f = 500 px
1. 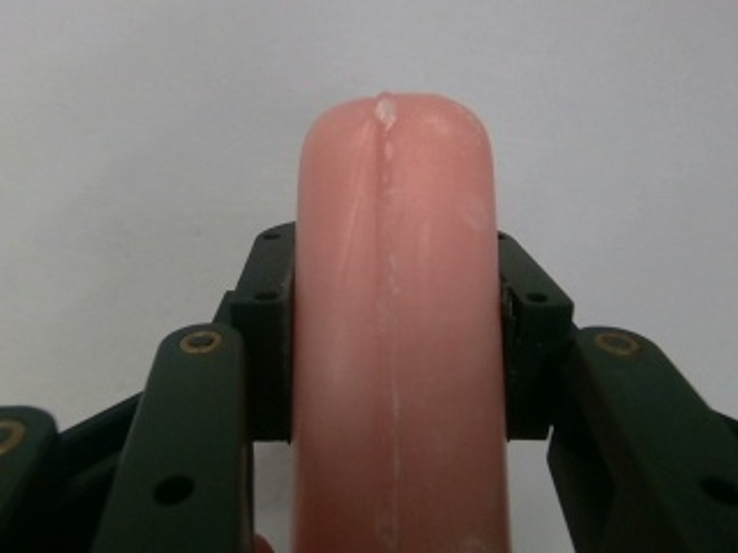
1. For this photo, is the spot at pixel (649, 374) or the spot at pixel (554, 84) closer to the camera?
The spot at pixel (649, 374)
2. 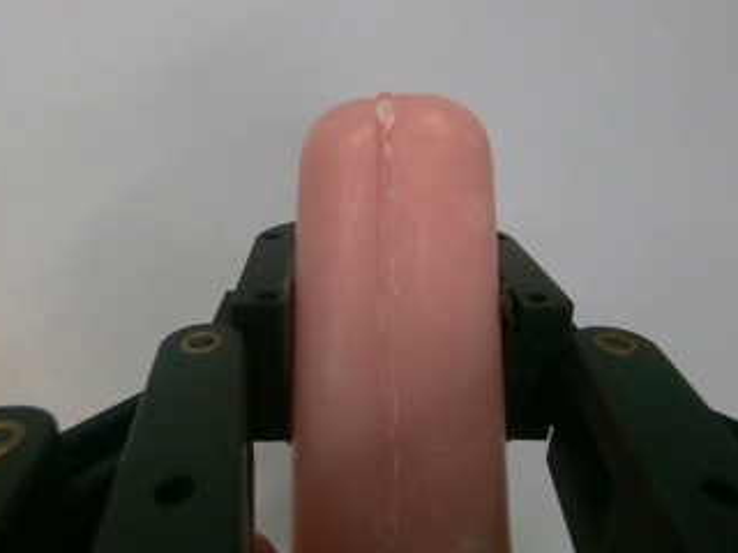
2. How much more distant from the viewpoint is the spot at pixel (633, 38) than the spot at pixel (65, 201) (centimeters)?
Around 4.1 centimetres
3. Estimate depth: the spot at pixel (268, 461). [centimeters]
Around 15.7 centimetres
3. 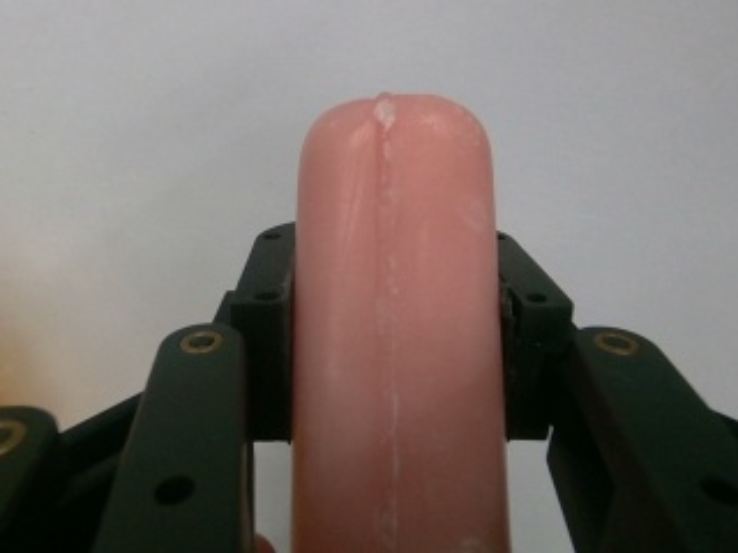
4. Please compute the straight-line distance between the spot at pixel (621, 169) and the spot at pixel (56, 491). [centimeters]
Around 23.7 centimetres
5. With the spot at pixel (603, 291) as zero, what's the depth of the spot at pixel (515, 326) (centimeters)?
Around -13.1 centimetres
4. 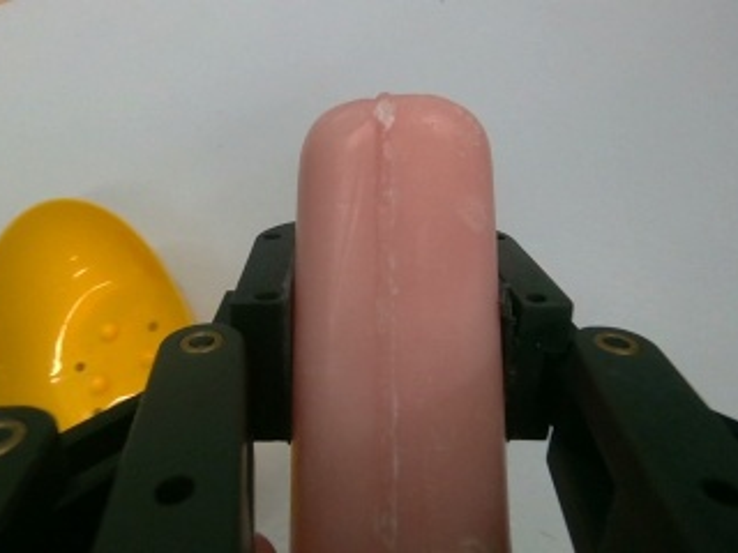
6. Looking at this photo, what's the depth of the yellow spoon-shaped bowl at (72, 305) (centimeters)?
Around 19.5 centimetres
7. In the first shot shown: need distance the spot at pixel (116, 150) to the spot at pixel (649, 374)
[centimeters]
Around 14.2 centimetres
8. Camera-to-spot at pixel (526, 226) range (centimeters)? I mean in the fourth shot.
Around 25.5 centimetres
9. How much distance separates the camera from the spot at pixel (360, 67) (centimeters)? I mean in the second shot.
Around 19.7 centimetres
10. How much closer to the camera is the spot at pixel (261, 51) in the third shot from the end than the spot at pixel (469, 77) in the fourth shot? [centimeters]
9.0 centimetres
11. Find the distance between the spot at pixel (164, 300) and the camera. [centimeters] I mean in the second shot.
Around 16.7 centimetres
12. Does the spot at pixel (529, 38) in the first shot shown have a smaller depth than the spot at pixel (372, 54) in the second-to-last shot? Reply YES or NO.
YES
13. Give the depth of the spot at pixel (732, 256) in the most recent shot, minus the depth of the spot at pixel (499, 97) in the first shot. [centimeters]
9.7 centimetres
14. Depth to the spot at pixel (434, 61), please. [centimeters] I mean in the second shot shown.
Around 20.1 centimetres
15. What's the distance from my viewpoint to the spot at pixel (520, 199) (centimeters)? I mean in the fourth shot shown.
Around 26.0 centimetres
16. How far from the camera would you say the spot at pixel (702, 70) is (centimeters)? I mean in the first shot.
Around 17.2 centimetres
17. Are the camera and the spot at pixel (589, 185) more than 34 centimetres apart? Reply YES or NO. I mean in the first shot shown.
NO
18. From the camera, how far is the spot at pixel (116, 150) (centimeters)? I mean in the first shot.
Around 14.2 centimetres
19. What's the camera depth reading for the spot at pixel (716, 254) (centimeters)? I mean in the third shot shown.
Around 21.9 centimetres
